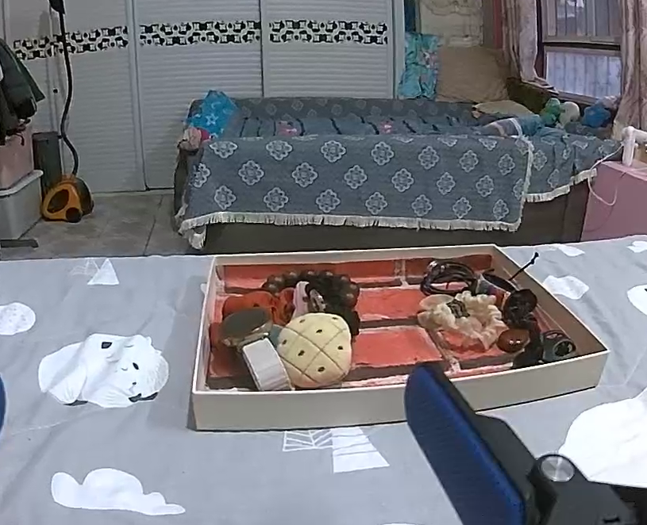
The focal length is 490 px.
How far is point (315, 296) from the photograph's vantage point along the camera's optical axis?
15.84 inches

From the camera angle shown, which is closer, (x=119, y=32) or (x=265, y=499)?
(x=265, y=499)

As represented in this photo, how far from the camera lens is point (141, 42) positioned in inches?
121.08

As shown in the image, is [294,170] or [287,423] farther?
[294,170]

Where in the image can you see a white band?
(267, 365)

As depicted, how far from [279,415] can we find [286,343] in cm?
6.1

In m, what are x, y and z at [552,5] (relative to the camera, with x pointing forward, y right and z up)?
(3.115, 1.903, 1.861)

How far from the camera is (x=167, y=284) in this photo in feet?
1.679

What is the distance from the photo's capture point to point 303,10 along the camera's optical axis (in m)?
3.237

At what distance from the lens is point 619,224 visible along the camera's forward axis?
1771mm

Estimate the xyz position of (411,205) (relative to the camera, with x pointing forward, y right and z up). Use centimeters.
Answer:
(175.5, 32.4, 19.9)

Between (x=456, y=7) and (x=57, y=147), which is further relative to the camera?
(x=456, y=7)

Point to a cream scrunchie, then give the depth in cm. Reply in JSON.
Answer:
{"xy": [460, 317], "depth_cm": 45.1}

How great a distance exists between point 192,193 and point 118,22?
7.521 ft

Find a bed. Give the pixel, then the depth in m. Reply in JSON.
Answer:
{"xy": [360, 178], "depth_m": 1.678}

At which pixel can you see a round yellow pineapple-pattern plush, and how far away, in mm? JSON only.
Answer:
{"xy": [317, 349], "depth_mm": 353}

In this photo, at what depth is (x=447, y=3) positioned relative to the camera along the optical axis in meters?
3.502

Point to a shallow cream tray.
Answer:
(392, 408)

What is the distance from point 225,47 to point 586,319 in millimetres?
3339

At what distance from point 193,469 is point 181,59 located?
11.292ft

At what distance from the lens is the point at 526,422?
33.4 centimetres

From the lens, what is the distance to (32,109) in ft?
7.102
